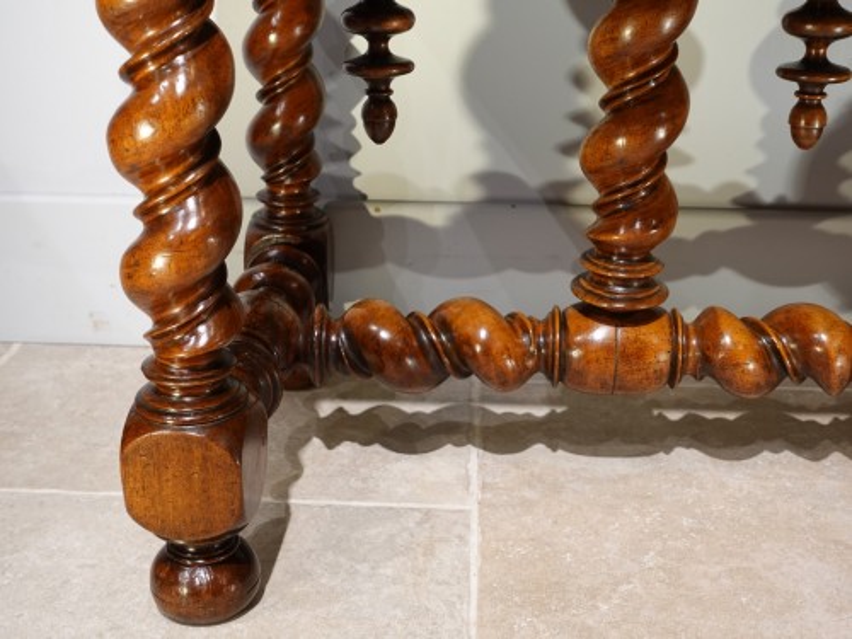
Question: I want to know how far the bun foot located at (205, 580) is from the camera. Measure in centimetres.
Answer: Depth: 99.4 centimetres.

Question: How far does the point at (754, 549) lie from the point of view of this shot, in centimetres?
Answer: The depth is 108.1 centimetres.

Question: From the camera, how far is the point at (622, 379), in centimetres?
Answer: It's roughly 107.4 centimetres from the lens.

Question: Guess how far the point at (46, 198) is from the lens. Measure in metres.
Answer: I'd estimate 1.370 metres.

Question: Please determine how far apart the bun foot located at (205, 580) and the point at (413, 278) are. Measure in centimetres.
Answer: 44.1 centimetres or so.

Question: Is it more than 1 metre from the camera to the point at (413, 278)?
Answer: Yes

